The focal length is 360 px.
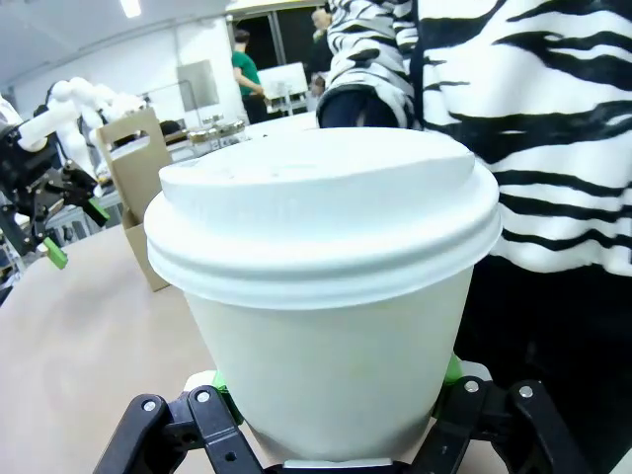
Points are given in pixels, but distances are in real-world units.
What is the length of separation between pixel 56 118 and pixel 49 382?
287 millimetres

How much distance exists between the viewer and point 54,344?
360 mm

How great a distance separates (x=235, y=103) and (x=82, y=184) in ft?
19.00

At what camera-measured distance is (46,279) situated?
55.1cm

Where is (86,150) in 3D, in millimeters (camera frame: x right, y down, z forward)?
(-1331, -550, 1736)

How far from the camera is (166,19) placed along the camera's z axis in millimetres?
4528

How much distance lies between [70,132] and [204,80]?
419.2cm

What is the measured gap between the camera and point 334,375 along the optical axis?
7.2cm

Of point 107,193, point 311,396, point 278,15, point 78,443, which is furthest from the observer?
point 278,15

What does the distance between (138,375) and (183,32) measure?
6.19 m

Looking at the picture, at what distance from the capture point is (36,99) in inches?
166.53

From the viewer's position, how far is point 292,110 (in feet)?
15.83

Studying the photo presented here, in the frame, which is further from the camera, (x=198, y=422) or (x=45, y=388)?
(x=45, y=388)

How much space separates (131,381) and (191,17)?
6273 millimetres

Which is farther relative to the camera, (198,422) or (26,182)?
(26,182)

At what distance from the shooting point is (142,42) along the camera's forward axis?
15.413 ft

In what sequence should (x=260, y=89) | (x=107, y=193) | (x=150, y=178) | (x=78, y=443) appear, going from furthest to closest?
(x=260, y=89) > (x=107, y=193) > (x=150, y=178) > (x=78, y=443)

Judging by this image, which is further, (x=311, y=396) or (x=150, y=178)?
(x=150, y=178)

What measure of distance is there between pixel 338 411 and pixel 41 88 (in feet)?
21.79

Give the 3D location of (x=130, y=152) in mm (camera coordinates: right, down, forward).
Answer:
(-256, -129, 441)

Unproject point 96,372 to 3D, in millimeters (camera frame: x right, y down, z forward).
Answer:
(-227, 132, 307)

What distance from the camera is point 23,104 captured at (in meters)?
4.15

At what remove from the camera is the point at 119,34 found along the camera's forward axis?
14.354ft
